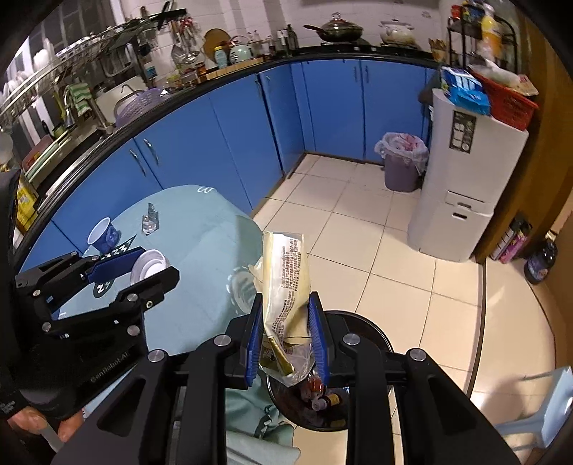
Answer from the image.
- Which is at less depth: the surface at [301, 329] or the surface at [271, 213]?
- The surface at [301, 329]
- depth check: the surface at [223, 105] vs the surface at [157, 173], which is farther
- The surface at [223, 105]
- distance from camera to the surface at [318, 72]? A rough figure will do.
- 1030 mm
- does the camera sit more than 500 mm from the surface at [423, 132]
Return a boolean.
- True
- i need the depth for the surface at [436, 282]
A rough figure will do.
- 793 mm
